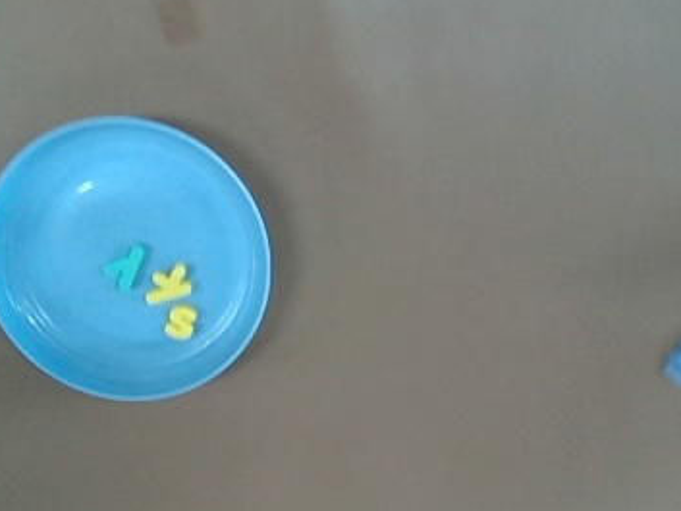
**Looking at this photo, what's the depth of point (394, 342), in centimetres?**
55 centimetres.

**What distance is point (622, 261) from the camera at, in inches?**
22 inches.

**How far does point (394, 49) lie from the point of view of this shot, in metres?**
0.50 metres.

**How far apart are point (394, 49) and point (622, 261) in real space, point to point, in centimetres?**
22 centimetres.

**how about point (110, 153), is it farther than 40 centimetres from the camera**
Yes.

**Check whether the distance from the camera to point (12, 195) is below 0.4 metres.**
No.

